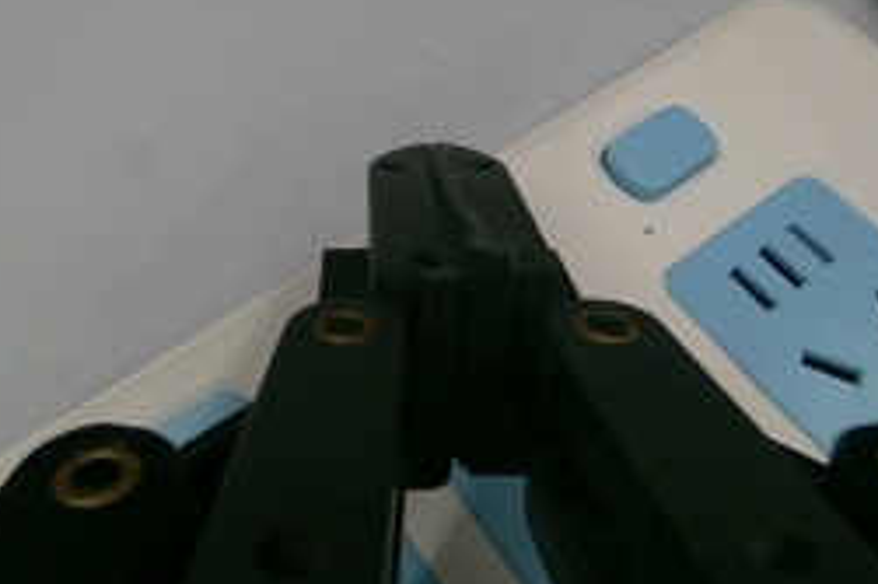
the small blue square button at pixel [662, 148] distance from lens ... 4.6 inches
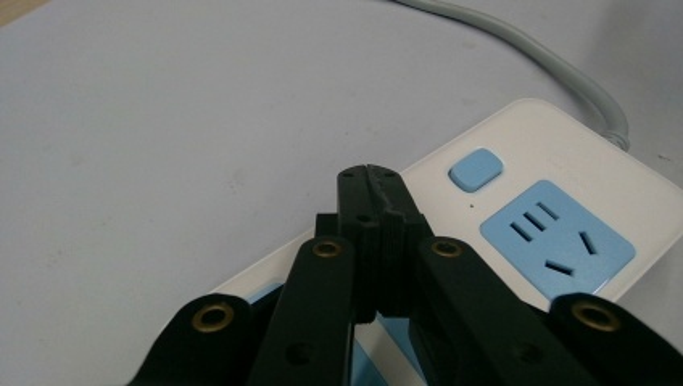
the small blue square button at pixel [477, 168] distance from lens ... 4.6 inches
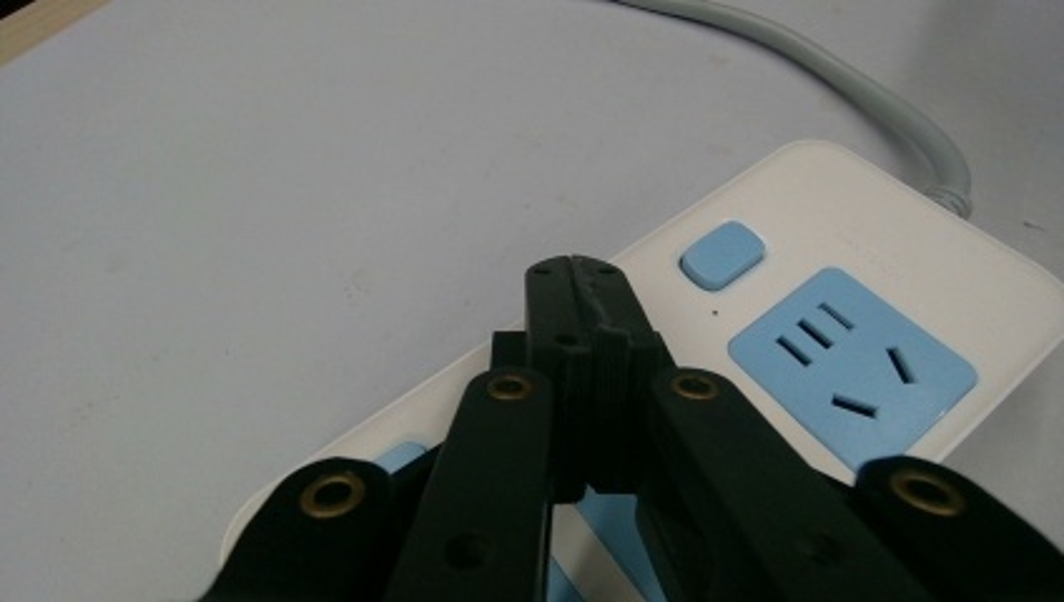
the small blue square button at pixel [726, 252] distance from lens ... 4.6 inches
